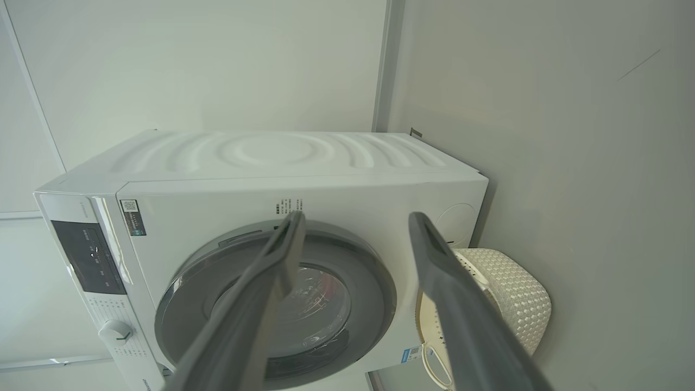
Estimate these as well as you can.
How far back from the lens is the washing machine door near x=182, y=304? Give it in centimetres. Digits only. 44.4
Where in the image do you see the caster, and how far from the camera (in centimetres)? Not in frame.
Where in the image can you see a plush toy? Can't see any plush toy.
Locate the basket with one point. x=516, y=293
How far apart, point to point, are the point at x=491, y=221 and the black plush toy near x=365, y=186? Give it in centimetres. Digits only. No black plush toy visible.
